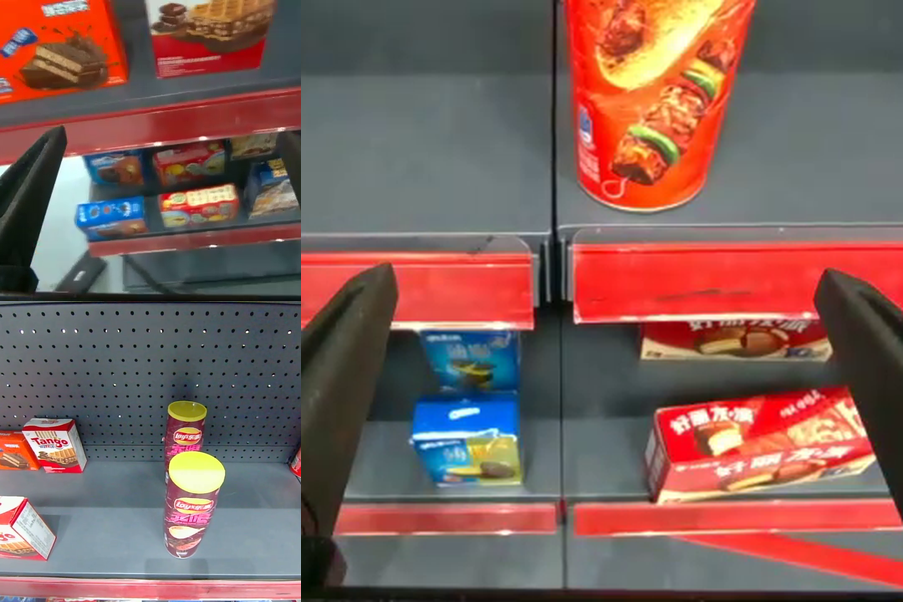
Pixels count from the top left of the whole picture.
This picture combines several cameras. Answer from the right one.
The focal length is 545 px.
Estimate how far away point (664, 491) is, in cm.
52.3
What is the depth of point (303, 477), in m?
0.078
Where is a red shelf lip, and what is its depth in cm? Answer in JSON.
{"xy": [758, 280], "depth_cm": 25.6}
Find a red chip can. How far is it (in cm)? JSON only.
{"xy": [649, 92], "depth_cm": 21.7}
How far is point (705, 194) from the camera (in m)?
0.267
